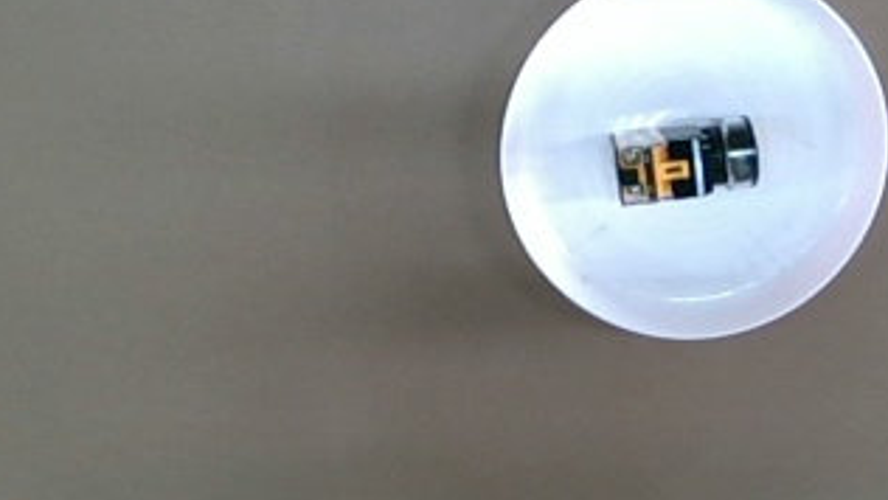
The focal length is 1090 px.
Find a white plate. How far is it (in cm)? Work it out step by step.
Pixel: (678, 40)
Edges: (501, 150), (886, 150)
Size in the image = 886 − 501 = 385 px
True size ≈ 18.5 cm
Depth = focal length × true size / size in the image = 1090 × 18.5 / 385 = 52.4 cm
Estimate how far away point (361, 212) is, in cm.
54.5
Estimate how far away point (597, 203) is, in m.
0.542
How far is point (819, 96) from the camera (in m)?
0.528
